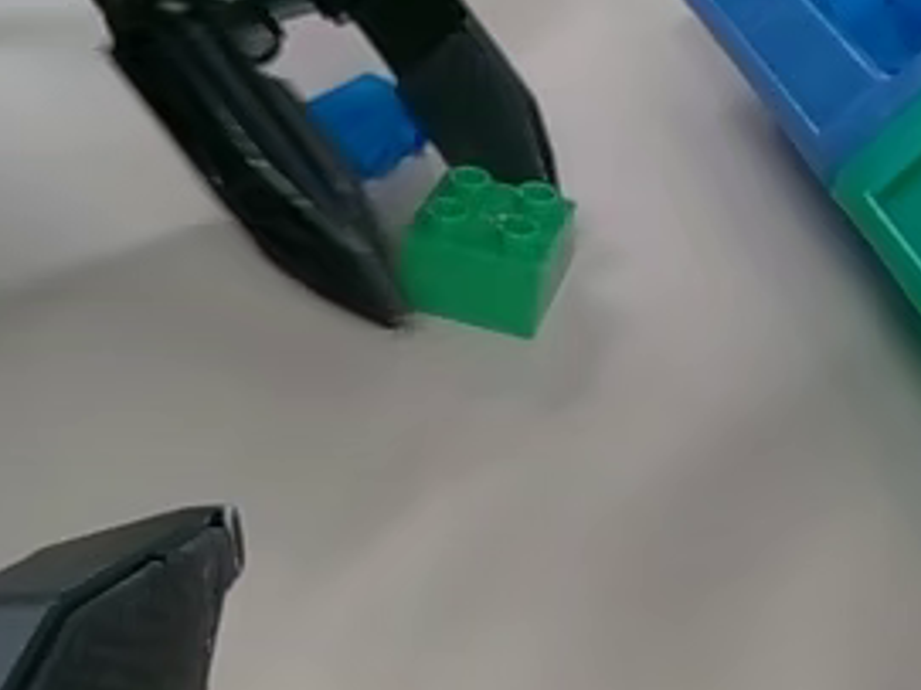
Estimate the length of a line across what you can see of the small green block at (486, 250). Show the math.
Physical size ≈ 3.2 cm
Edges: (469, 321), (503, 186)
Size in pixels = √((503 - 469)² + (321 - 186)²) = 139 px
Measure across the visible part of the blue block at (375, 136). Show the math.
Physical size ≈ 2.3 cm
Edges: (342, 87), (395, 166)
Size in pixels = √((395 - 342)² + (166 - 87)²) = 95 px
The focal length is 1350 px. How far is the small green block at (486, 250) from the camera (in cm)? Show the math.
Distance from the camera = focal length × physical size / size in pixels = 1350 × 3.2 / 139 = 31.1 cm
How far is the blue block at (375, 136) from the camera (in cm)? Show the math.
Distance from the camera = focal length × physical size / size in pixels = 1350 × 2.3 / 95 = 32.7 cm
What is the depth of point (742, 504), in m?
0.26
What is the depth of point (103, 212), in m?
0.30
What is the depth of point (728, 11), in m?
0.37
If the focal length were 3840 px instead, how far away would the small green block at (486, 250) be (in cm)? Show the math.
Distance from the camera = focal length × physical size / size in pixels = 3840 × 3.2 / 139 = 88.4 cm
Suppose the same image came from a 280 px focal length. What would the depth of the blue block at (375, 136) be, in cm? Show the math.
Distance from the camera = focal length × physical size / size in pixels = 280 × 2.3 / 95 = 6.8 cm
